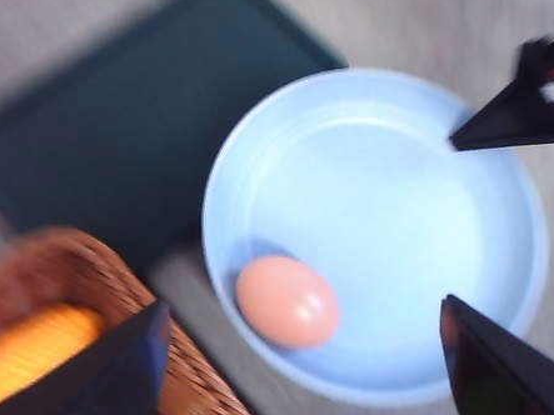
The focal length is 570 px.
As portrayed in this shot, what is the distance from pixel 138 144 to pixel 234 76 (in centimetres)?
9.3

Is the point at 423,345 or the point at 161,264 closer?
the point at 423,345

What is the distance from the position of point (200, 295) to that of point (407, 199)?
151 mm

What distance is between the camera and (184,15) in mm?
468

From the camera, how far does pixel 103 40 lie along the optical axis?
0.454m

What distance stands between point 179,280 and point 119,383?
289mm

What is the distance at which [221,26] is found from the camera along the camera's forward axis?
0.467m

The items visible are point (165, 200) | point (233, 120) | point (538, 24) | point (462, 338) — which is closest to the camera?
point (462, 338)

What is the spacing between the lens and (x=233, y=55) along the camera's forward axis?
18.00 inches

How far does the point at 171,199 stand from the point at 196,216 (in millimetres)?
22

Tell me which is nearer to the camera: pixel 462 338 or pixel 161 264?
pixel 462 338

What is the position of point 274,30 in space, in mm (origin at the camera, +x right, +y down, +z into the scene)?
(-2, -149, 471)

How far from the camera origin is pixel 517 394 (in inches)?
3.50

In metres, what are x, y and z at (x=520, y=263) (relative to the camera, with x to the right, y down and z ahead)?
(0.152, 0.035, 0.348)

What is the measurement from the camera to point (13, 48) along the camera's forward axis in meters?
0.448

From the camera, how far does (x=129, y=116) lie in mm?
428

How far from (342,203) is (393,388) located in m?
0.118

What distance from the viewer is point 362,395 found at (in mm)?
302

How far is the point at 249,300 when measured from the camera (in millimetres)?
308

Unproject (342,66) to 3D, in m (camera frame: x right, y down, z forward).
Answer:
(0.054, -0.118, 0.466)

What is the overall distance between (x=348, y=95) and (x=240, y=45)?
0.132m

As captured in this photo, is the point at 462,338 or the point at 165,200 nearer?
the point at 462,338

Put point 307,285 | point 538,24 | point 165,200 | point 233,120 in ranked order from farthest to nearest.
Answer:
1. point 538,24
2. point 233,120
3. point 165,200
4. point 307,285
